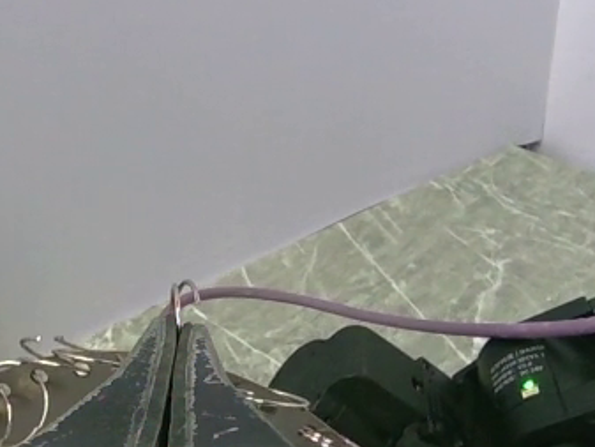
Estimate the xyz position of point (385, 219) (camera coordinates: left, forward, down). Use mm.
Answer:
(-111, 916, -4)

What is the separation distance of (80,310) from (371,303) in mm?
320

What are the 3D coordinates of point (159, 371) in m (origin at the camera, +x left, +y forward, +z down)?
(0.022, 0.109, 0.024)

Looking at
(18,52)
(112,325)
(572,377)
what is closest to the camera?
(572,377)

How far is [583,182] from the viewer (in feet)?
3.14

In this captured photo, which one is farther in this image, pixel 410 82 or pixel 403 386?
pixel 410 82

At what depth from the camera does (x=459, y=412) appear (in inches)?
13.36

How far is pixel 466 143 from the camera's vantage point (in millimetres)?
1014

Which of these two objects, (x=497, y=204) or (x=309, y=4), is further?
(x=497, y=204)

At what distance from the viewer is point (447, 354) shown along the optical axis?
69.0 cm

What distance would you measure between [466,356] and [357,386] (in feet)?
1.35

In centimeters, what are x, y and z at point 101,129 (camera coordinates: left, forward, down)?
(19.4, 67.2, -9.3)

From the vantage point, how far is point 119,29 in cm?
64.3

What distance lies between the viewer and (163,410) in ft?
0.31

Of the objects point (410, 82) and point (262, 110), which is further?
point (410, 82)

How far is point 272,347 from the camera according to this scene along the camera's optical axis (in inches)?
28.16

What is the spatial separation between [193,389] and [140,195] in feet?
2.13

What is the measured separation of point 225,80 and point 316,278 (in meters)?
0.25

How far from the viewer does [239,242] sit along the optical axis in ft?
2.75

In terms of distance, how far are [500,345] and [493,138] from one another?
0.74 m

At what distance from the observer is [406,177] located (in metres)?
0.97

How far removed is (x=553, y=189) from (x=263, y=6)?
466 mm

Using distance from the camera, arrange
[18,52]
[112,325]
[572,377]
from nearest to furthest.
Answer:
[572,377] → [18,52] → [112,325]
